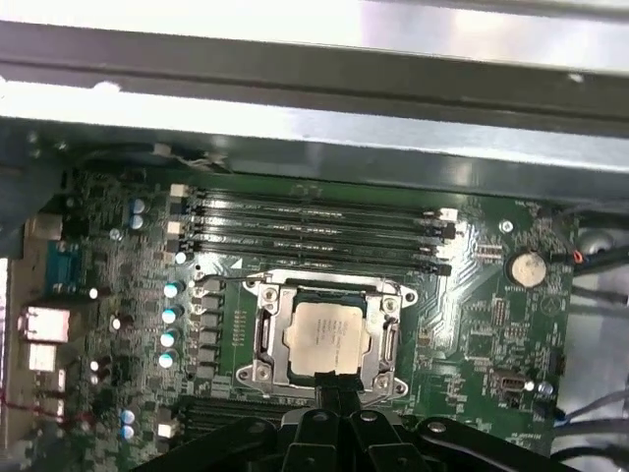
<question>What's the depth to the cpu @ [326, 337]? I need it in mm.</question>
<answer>228</answer>
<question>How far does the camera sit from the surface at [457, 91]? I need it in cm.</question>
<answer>8.0</answer>
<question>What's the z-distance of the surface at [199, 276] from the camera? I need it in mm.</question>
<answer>235</answer>
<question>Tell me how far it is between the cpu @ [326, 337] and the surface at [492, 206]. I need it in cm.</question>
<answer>12.6</answer>
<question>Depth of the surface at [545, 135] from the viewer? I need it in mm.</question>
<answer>81</answer>
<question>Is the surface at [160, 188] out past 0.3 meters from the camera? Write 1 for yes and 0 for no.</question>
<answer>0</answer>
